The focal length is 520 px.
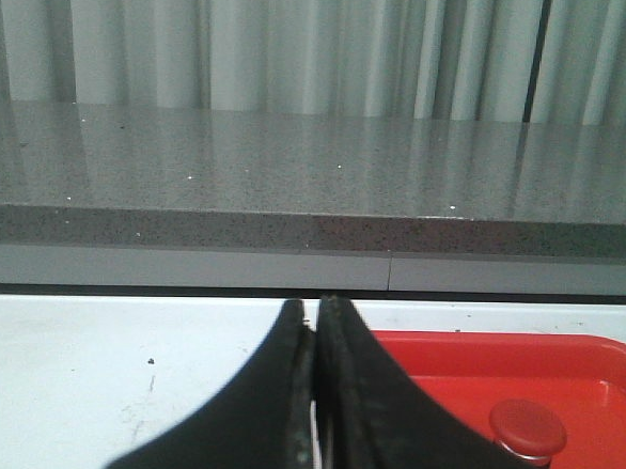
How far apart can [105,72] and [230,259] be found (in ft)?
2.187

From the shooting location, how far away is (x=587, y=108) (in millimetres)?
1059

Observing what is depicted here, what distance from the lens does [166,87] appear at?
3.433 feet

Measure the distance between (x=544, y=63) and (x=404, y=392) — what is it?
1113mm

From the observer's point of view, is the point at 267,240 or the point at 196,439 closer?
the point at 196,439

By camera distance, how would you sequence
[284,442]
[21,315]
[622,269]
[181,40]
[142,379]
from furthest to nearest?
1. [181,40]
2. [622,269]
3. [21,315]
4. [142,379]
5. [284,442]

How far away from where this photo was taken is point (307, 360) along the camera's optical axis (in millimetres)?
101

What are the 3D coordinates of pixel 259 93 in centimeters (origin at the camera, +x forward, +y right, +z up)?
(103.3, -10.7, 28.0)

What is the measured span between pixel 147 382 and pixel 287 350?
14.17 inches

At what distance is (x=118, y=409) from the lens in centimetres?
39.1

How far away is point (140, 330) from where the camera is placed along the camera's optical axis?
489mm

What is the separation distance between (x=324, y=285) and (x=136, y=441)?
25.4 cm

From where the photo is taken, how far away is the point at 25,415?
38.1cm

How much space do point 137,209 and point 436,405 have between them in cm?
47.8

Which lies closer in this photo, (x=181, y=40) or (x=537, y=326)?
(x=537, y=326)

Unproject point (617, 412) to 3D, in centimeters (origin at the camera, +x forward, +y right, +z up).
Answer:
(39.9, 23.0, -13.4)

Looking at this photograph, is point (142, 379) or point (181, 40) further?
point (181, 40)

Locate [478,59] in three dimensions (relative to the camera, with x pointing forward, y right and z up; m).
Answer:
(1.008, 0.321, 0.340)

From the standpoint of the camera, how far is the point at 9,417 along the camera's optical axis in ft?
1.242

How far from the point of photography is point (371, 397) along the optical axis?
7.8 centimetres

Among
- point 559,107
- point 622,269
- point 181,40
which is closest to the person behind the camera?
point 622,269

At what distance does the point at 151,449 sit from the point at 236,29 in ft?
3.281

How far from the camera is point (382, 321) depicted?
1.709 feet
